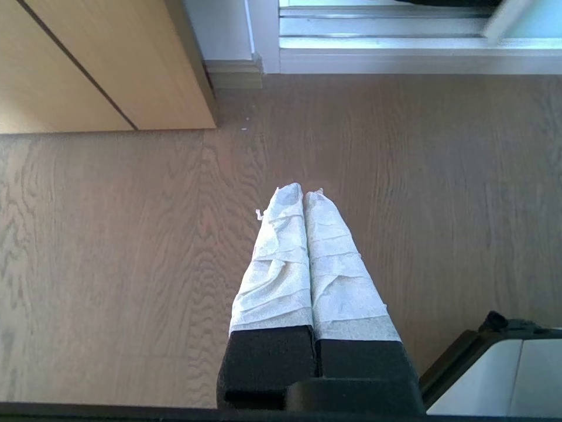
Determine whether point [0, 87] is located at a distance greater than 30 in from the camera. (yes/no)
No.
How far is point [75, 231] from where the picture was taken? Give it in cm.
Approximately 69.6 cm.
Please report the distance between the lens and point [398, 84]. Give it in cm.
Approximately 76.7 cm.
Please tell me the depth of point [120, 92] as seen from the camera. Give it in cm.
Approximately 58.5 cm.
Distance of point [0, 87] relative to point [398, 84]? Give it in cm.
Approximately 69.3 cm.
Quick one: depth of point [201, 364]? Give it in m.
Approximately 0.644 m.
